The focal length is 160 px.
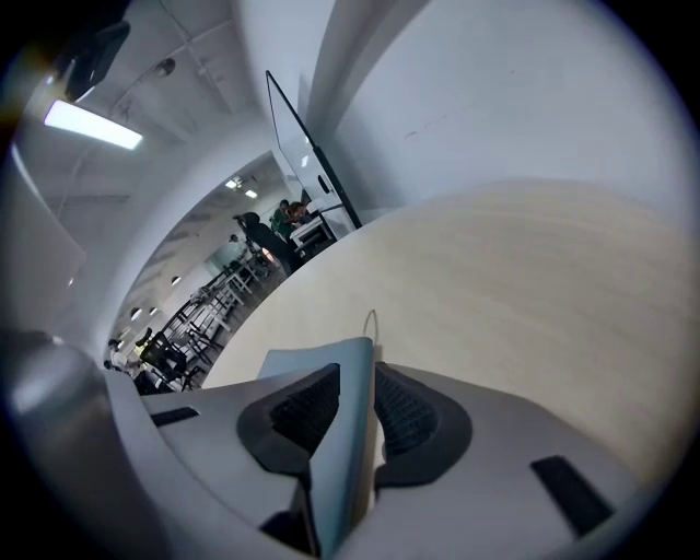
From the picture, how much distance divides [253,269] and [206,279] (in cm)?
155.4

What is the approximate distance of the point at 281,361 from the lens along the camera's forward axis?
0.186 metres

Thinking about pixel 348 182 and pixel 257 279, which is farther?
pixel 257 279

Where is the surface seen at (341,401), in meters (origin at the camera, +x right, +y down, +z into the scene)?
(-0.008, 0.096, 0.115)

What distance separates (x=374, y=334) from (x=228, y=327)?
4.227m

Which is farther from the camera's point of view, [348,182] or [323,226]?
[323,226]

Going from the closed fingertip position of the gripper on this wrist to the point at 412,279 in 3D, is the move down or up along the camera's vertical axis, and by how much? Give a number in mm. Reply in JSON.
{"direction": "up", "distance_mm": 55}

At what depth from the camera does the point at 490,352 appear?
9.4 cm

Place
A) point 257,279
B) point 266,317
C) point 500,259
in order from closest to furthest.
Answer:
point 500,259 < point 266,317 < point 257,279

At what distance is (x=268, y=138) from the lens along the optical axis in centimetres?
212.8

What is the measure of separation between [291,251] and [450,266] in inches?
64.18

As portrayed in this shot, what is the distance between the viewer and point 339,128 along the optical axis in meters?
0.957

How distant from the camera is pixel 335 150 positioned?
123.8 cm

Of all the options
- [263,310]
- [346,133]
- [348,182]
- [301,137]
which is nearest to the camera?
[263,310]

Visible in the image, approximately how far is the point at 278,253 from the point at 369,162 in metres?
1.088

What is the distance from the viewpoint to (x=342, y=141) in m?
1.050

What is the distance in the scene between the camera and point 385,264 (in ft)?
0.926

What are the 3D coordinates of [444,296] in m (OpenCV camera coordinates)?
(0.097, 0.017, 0.160)

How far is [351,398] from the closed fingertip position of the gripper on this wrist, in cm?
4.1

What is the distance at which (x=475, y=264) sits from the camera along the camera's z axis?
17.1 cm

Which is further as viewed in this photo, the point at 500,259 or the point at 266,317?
the point at 266,317

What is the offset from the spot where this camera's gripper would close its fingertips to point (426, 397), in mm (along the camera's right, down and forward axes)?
(39, -2, -47)

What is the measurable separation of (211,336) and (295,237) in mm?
3347

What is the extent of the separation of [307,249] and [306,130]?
0.950 meters

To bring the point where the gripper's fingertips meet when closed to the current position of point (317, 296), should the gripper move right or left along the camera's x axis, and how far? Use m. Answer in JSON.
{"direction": "left", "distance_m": 0.060}

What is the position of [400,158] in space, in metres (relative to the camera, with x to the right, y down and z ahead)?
(0.249, -0.634, 0.717)

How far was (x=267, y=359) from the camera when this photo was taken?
20.3 centimetres
